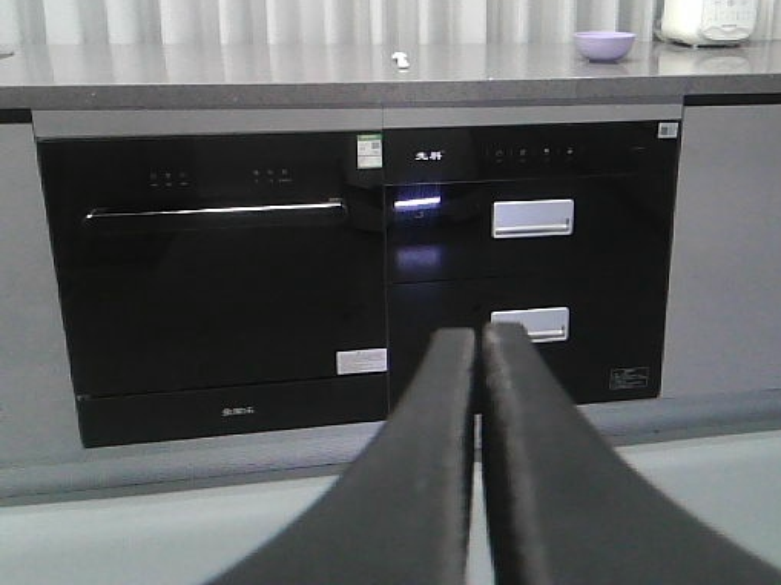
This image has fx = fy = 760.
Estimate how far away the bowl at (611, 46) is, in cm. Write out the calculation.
Actual span ≈ 11.5 cm
Endpoints: (576, 46), (631, 46)
Span in pixels = 631 − 576 = 55 px
Distance from the camera = focal length × actual span / span in pixels = 760 × 11.5 / 55 = 158.9 cm
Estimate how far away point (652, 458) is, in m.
1.650
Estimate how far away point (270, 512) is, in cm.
148.8
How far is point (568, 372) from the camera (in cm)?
162.2
